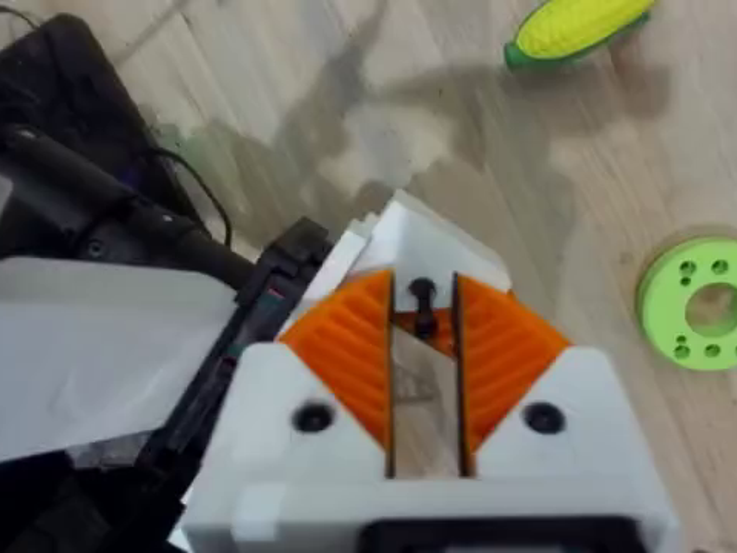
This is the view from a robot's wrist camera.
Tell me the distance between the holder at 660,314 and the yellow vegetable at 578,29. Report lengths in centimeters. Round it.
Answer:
18cm
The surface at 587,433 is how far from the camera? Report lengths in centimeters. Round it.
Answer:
11cm
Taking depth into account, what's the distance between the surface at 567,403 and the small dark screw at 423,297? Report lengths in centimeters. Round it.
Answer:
9cm
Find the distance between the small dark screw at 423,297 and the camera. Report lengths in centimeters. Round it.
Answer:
20cm
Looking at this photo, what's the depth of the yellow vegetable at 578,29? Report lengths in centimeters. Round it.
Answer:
30cm
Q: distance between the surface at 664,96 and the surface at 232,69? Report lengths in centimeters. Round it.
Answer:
27cm
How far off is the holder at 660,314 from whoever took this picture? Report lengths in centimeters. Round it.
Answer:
35cm
